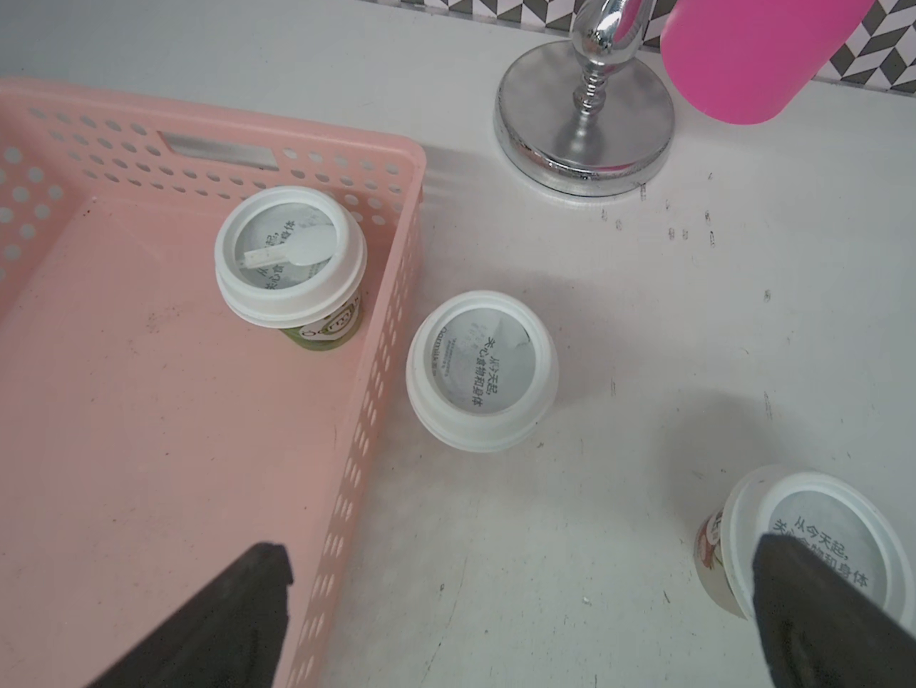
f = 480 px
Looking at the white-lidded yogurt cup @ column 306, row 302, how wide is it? Somewhere near 3 in.
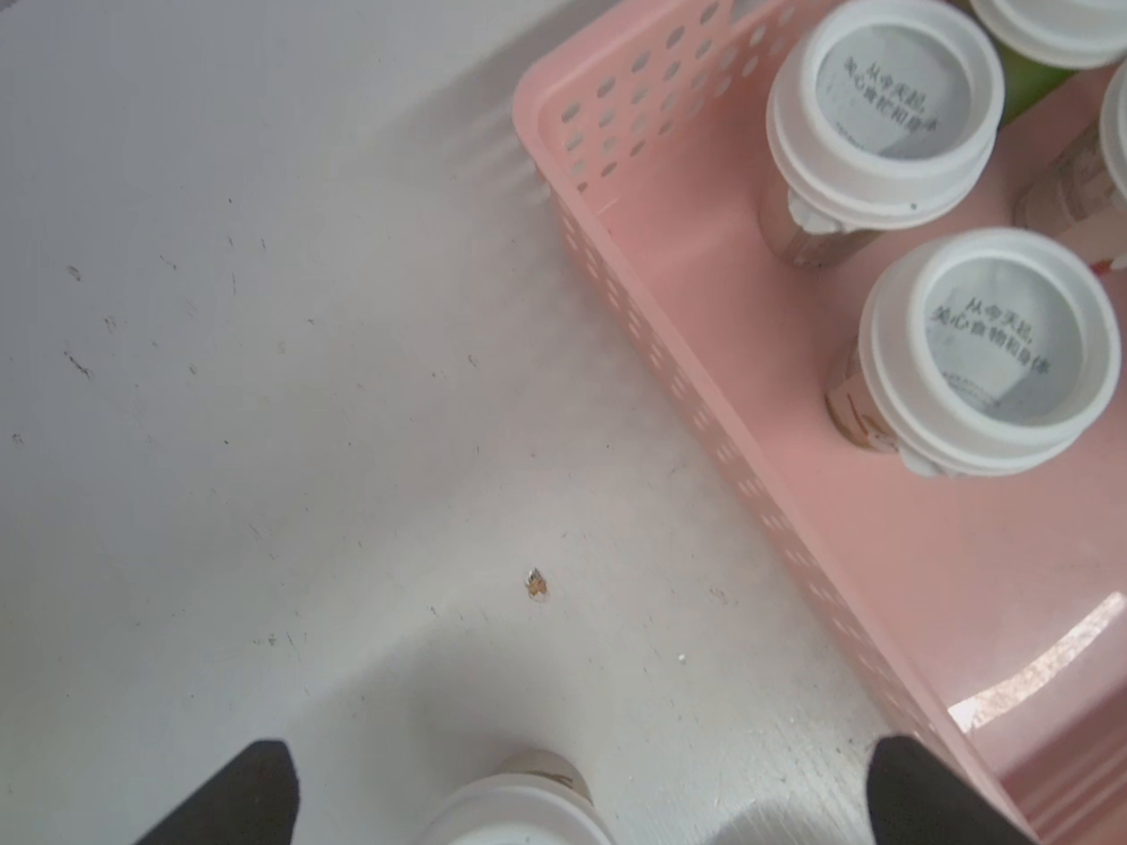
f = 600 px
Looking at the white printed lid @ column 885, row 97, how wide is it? Somewhere near 3 in.
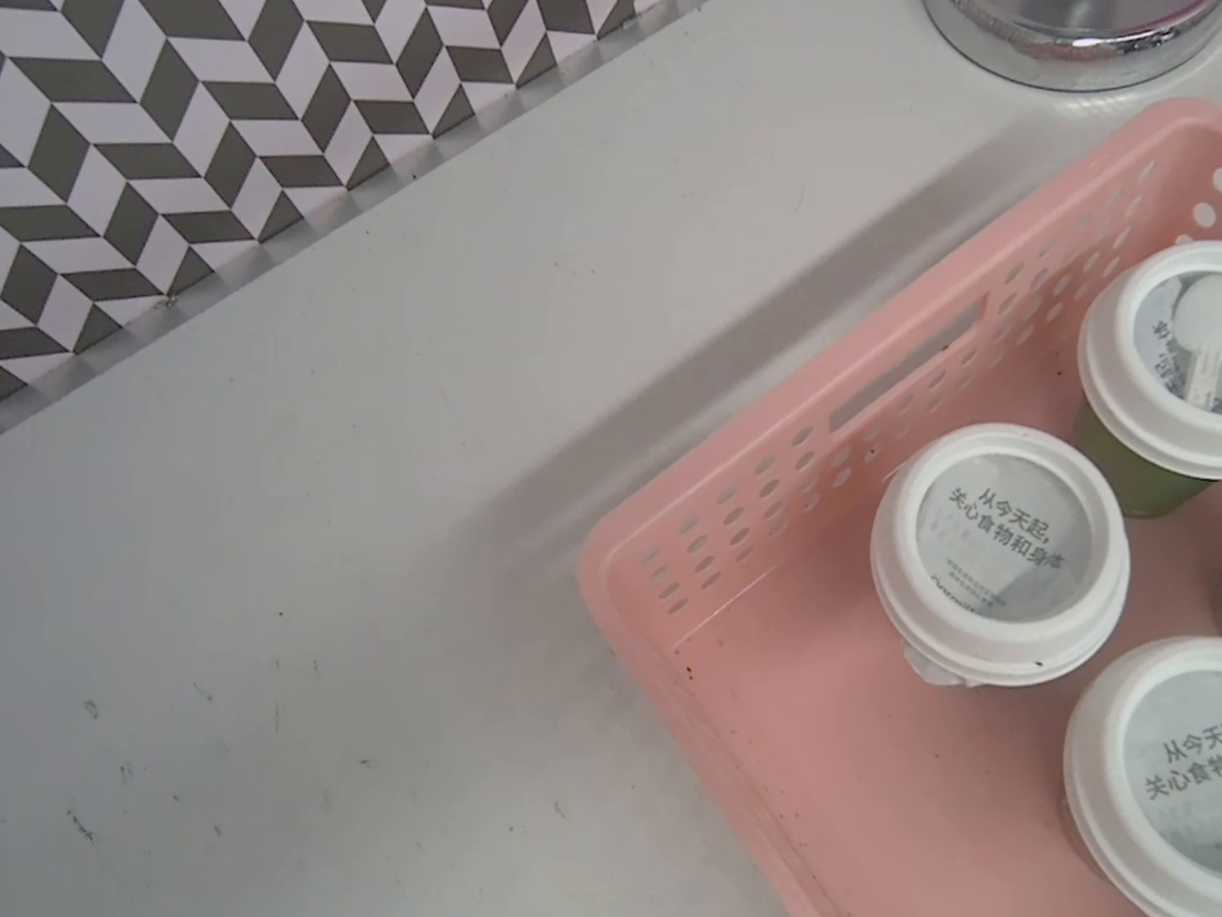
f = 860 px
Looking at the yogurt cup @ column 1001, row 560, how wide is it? Somewhere near 3 in.
